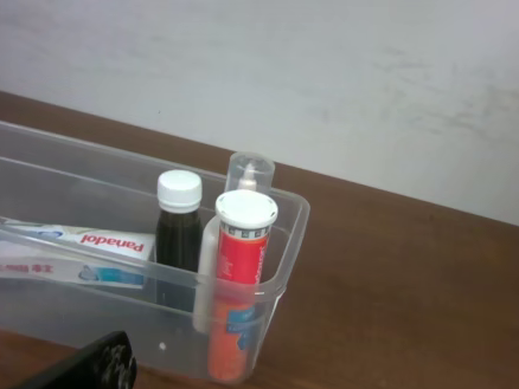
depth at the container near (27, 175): 34.3 centimetres
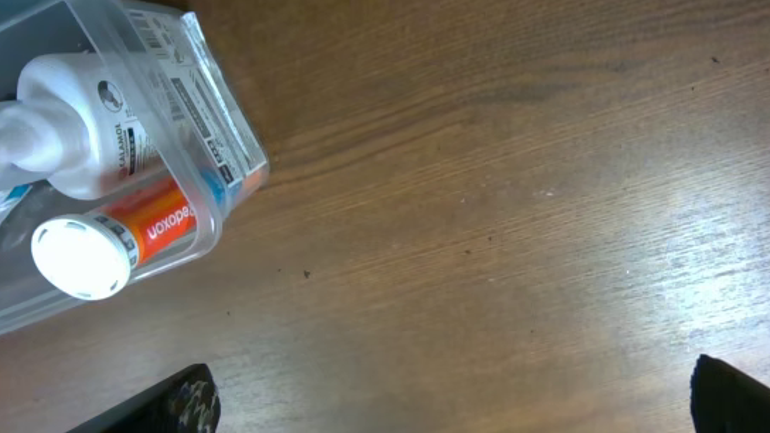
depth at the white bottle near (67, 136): 18.8 centimetres
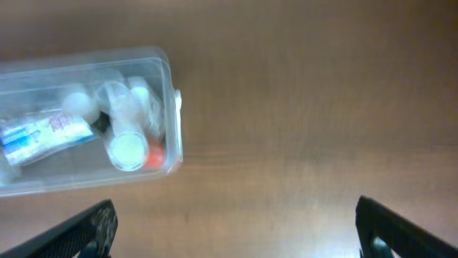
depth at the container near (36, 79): 26.4 centimetres
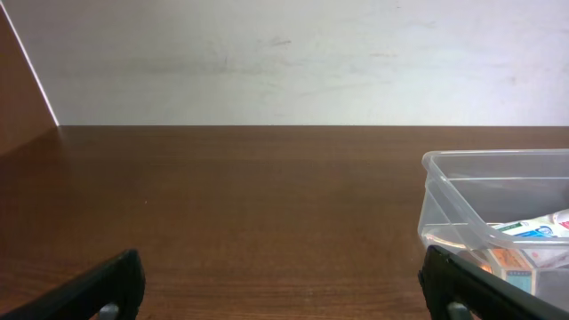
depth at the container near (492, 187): 32.2 centimetres
